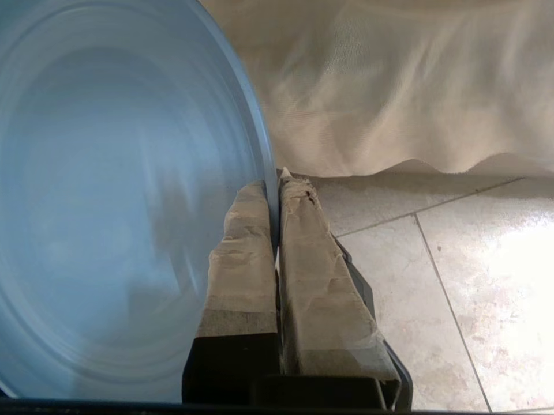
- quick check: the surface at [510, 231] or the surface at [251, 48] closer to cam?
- the surface at [251, 48]
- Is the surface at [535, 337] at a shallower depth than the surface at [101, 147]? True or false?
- false
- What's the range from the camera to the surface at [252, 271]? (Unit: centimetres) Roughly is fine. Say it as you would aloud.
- nine centimetres
